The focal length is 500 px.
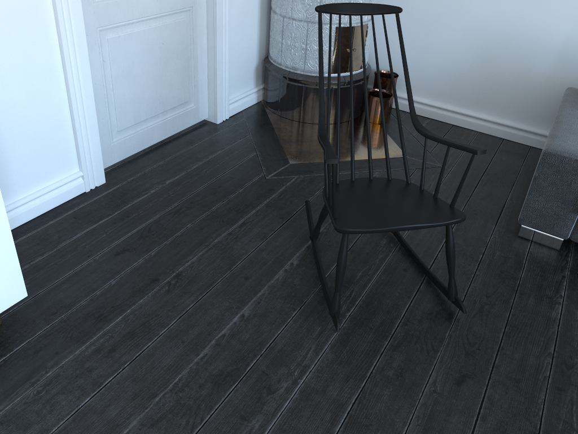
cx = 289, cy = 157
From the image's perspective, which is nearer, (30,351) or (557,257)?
(30,351)

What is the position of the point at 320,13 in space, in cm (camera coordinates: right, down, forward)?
(13, -60, 205)

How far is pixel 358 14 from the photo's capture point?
2.14 metres

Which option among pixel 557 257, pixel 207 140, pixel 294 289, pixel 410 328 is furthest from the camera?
pixel 207 140

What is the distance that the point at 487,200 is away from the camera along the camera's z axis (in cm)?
269

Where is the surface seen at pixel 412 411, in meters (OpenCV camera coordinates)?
(0.39, 0.80, 1.57)

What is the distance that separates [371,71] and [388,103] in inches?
17.1

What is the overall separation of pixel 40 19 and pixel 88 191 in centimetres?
88

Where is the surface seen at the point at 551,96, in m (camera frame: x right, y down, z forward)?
(1.67, -0.39, 3.16)

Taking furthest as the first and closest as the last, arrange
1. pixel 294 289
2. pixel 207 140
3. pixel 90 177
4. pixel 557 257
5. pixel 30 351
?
pixel 207 140, pixel 90 177, pixel 557 257, pixel 294 289, pixel 30 351

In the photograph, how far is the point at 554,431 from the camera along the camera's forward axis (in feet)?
5.06

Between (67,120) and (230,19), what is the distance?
126cm

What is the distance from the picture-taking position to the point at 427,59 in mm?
3486

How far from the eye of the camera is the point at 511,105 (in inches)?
130

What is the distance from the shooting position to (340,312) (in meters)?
1.92

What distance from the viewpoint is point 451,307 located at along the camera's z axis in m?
1.98

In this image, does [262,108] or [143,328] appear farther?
[262,108]

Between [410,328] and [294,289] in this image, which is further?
[294,289]

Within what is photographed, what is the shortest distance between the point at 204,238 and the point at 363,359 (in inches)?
35.4

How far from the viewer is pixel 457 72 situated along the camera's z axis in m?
3.41

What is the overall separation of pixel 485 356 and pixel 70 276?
161 cm

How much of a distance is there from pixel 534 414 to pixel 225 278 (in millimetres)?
1183

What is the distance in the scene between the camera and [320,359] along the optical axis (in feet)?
5.65
